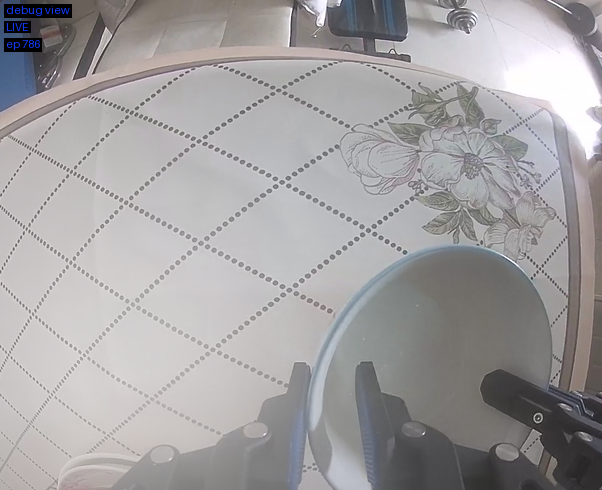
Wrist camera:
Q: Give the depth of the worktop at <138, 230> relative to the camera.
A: 191 millimetres.
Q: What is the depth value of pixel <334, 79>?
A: 205 millimetres.
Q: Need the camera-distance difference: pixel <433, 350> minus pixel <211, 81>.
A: -50 millimetres.
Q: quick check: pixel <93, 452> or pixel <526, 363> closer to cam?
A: Pixel <526, 363>.
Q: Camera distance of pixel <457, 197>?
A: 208 millimetres.
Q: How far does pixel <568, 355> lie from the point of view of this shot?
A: 214 millimetres.
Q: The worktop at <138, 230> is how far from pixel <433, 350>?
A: 201 millimetres.
